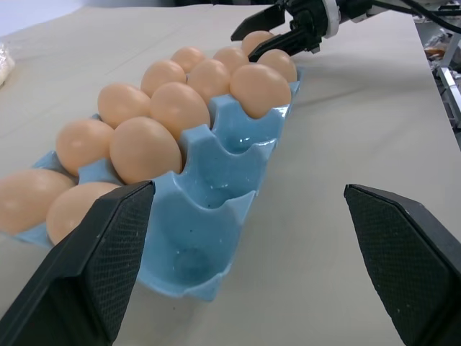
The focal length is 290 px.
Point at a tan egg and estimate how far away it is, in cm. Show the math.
Position in the image: (260, 88)
Edge pixels: (237, 99), (281, 76)
Size in pixels = sqrt((281 - 237)**2 + (99 - 76)**2) = 50 px
True size ~ 3.8 cm
Distance = focal length * true size / size in pixels = 290 * 3.8 / 50 = 22.0 cm
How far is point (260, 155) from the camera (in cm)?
17.2
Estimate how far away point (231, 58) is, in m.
0.252
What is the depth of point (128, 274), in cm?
7.7
